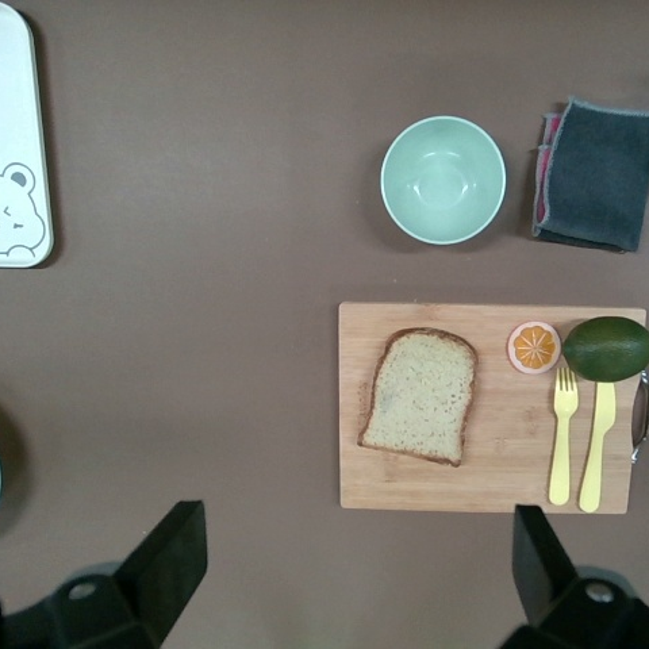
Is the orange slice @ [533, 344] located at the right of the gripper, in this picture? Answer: yep
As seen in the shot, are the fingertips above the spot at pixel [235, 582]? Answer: yep
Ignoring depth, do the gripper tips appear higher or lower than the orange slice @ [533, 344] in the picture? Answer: lower
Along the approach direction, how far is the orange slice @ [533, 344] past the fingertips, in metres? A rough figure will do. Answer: 0.40
